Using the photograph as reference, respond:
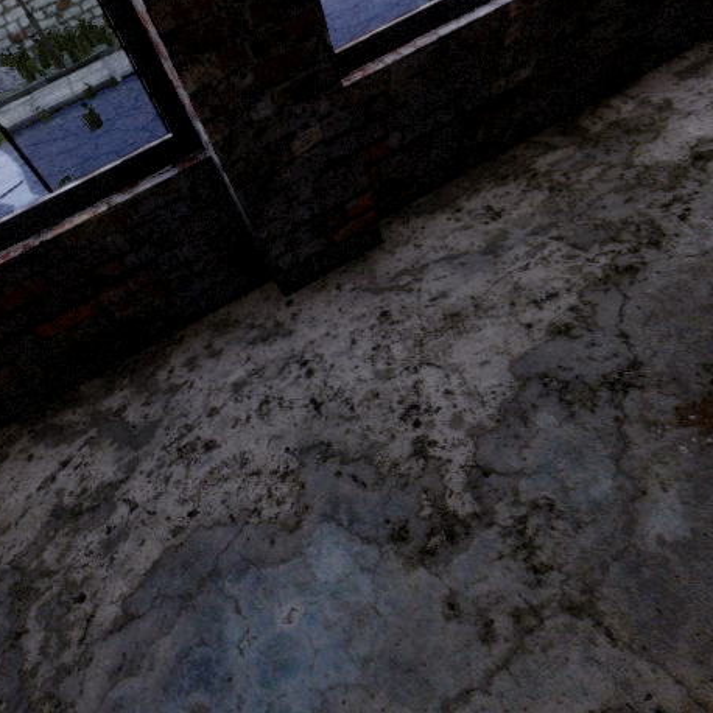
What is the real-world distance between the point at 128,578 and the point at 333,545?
0.78 m

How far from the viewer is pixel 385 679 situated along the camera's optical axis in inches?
51.6

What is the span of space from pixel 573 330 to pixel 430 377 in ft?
1.92

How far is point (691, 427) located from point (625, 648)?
2.43 ft

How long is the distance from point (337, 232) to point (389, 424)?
1113 millimetres

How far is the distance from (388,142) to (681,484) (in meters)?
2.04

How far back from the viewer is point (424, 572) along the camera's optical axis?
149 cm

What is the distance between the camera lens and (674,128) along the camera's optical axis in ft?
8.92

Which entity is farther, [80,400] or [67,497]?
[80,400]

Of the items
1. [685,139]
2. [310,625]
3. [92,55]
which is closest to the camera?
[310,625]

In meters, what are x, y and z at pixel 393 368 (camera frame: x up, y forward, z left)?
(-0.06, 2.10, -0.15)

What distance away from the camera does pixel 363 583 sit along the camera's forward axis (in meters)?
1.51

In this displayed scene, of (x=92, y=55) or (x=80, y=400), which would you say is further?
(x=92, y=55)

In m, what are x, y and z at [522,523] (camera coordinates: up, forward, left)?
(-0.53, 1.51, -0.52)

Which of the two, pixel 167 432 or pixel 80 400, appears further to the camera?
pixel 80 400

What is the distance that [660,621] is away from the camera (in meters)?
1.25

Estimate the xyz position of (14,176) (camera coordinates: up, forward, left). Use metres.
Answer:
(3.15, 9.22, 6.12)

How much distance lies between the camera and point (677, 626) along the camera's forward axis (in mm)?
1229

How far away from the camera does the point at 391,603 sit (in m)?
1.45

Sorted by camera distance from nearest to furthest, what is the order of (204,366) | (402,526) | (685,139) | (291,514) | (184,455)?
1. (402,526)
2. (291,514)
3. (184,455)
4. (204,366)
5. (685,139)

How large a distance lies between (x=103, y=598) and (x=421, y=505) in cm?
119

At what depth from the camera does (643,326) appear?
6.27 ft

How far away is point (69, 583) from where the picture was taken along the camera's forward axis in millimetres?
1789
